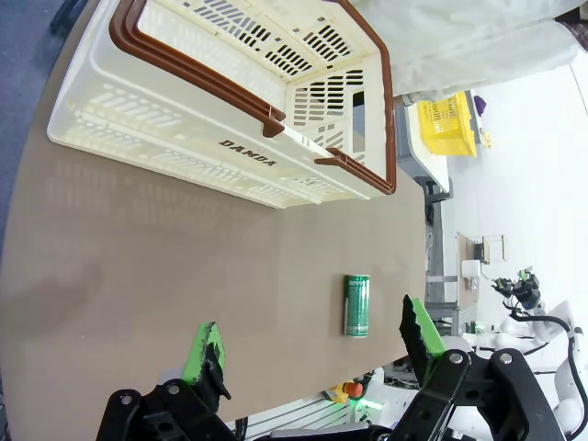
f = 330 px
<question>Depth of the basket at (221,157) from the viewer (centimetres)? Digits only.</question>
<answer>33.6</answer>
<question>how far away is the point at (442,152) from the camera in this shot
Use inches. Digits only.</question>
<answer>53.3</answer>
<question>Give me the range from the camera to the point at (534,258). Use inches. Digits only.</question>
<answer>132.9</answer>
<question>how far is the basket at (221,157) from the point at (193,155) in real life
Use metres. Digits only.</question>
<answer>0.030</answer>
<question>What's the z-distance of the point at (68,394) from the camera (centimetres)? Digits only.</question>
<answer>26.3</answer>
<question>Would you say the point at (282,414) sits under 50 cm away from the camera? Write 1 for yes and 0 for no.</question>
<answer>0</answer>
